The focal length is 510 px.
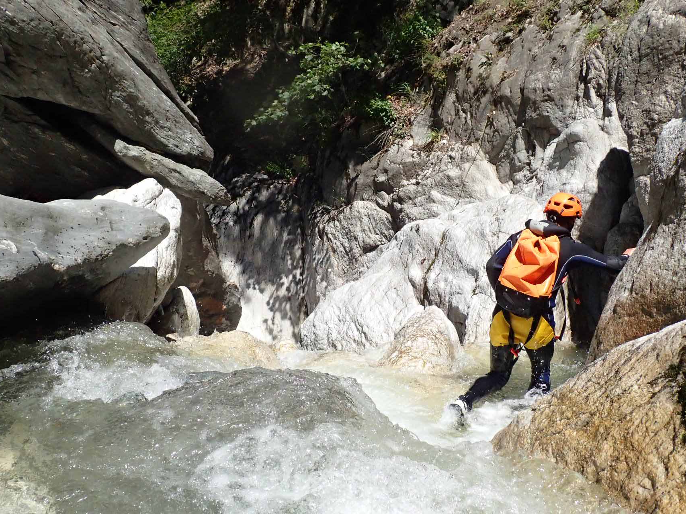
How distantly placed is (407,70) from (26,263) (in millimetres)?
8822

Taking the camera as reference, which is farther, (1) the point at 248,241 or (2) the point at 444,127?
(1) the point at 248,241

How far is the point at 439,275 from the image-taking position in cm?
727

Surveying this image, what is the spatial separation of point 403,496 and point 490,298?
4.42 m

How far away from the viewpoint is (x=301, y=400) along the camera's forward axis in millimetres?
3299

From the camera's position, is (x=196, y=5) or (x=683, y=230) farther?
(x=196, y=5)

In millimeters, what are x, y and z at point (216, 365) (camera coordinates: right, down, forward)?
(-1199, 1032, 4767)

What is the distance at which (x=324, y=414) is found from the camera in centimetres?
314

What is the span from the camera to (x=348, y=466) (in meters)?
2.60

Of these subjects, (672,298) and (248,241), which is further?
(248,241)

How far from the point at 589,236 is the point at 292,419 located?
494 centimetres

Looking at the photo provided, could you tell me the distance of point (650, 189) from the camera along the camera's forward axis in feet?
15.9

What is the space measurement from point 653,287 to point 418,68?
7.67m

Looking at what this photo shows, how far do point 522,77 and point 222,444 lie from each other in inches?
302

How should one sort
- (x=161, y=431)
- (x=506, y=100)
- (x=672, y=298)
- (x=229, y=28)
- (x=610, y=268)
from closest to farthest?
(x=161, y=431), (x=672, y=298), (x=610, y=268), (x=506, y=100), (x=229, y=28)

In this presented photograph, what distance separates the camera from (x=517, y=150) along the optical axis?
8200mm

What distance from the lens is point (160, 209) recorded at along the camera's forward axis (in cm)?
704

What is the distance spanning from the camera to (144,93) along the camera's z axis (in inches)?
279

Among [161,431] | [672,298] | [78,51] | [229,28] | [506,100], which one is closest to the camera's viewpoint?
[161,431]

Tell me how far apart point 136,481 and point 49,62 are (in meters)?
5.34

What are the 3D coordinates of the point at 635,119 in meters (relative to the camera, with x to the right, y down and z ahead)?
(3.73, -1.76, 6.52)

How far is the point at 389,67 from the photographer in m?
11.1

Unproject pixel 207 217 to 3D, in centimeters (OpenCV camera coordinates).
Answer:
(-258, -75, 959)
